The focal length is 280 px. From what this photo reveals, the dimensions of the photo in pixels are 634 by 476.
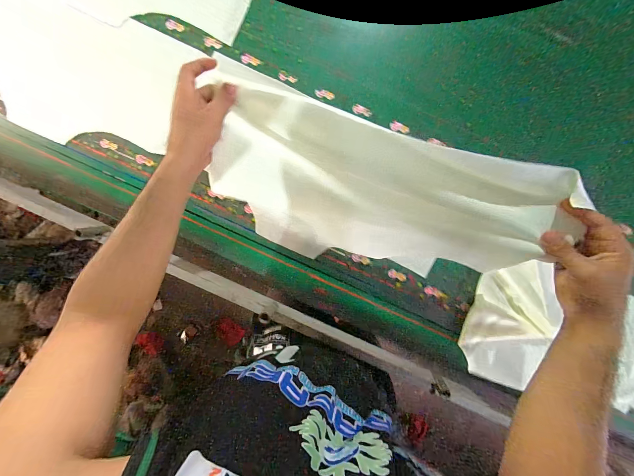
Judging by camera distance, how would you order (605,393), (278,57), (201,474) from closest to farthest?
(201,474)
(605,393)
(278,57)

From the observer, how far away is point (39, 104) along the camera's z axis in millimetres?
567

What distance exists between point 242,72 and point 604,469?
73.9 cm

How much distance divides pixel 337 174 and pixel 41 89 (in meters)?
0.64

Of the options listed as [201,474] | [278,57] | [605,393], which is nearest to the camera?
[201,474]

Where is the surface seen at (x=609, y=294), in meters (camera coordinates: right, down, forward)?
(0.348, 0.067, 0.328)

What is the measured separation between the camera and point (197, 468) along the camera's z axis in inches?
8.03

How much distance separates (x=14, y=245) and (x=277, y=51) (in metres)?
1.74

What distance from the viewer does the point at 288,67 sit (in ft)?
1.70

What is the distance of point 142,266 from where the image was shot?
36.8 cm

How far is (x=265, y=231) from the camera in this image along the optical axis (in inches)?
20.97

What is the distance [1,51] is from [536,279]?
1127 millimetres

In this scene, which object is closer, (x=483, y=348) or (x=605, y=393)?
(x=605, y=393)

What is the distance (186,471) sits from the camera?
198mm

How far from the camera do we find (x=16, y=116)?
0.55 meters

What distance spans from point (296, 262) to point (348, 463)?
13.59 inches

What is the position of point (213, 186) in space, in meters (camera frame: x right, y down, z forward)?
(-0.171, -0.086, 0.457)

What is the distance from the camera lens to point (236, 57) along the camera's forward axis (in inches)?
20.27

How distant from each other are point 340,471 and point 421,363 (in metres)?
0.35

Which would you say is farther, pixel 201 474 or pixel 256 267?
pixel 256 267

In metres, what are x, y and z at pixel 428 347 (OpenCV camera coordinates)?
(0.220, 0.215, 0.543)

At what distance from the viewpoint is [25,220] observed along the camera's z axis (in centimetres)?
148.9

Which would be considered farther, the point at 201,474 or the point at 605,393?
the point at 605,393
